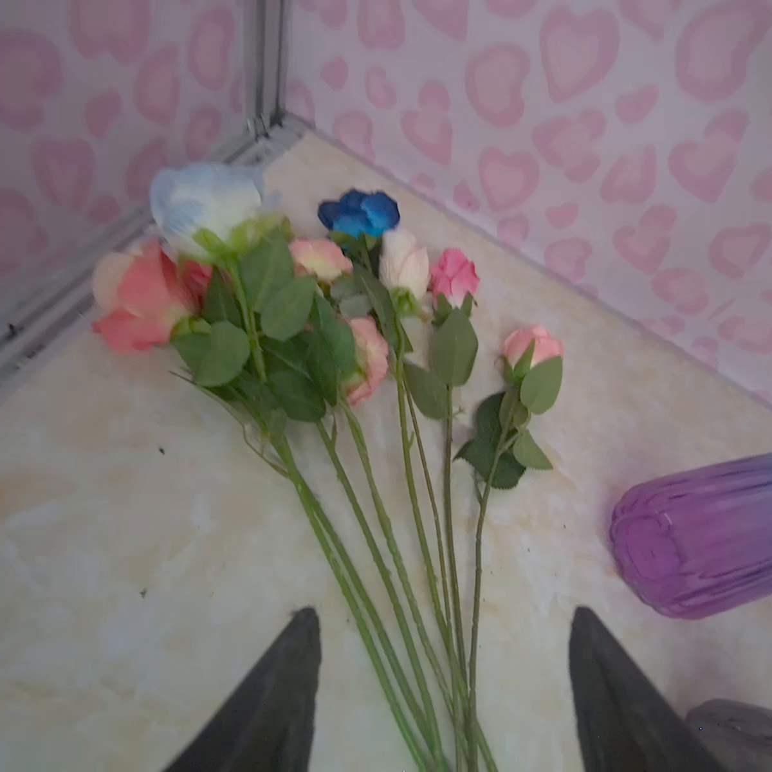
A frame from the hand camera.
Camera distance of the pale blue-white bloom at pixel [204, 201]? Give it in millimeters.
284 millimeters from the camera.
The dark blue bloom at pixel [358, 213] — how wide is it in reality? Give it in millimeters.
Looks like 42 millimeters.
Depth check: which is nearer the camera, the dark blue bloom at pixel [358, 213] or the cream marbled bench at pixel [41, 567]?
The cream marbled bench, by the look of it.
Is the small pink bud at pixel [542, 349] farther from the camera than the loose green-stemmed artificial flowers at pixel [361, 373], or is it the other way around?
The small pink bud is further.
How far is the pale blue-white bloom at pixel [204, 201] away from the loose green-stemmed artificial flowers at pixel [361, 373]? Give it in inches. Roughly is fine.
About 6 inches.
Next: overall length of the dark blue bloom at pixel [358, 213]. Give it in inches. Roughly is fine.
Looks like 3 inches.
